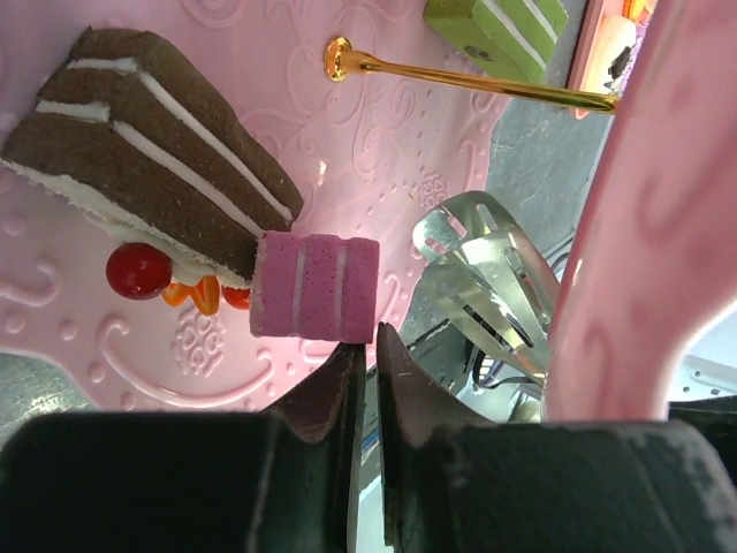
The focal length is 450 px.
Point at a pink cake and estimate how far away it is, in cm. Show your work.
Pixel: (313, 293)
Opposite edges: (254, 282), (375, 291)
Size in the image = sqrt((375 - 254)^2 + (291 - 282)^2) = 121 px
True size: about 3.2 cm
Depth = focal length * true size / size in the image = 450 * 3.2 / 121 = 11.9 cm
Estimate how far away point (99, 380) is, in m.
0.114
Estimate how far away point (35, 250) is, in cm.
9.4
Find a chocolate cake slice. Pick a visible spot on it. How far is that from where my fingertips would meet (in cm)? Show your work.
Where the fingertips would meet: at (369, 337), depth: about 14.9 cm
Chocolate cake slice: at (129, 133), depth: about 8.9 cm
Forward = object depth - fingertip depth = 8.9 - 14.9 = -6.0 cm
Right of the fingertips: about -4.7 cm
Down from the fingertips: about -4.8 cm
Distance = sqrt(forward^2 + right^2 + down^2) = sqrt((-6.0)^2 + (-4.7)^2 + (-4.8)^2) = 9.0 cm
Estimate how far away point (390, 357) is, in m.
0.110
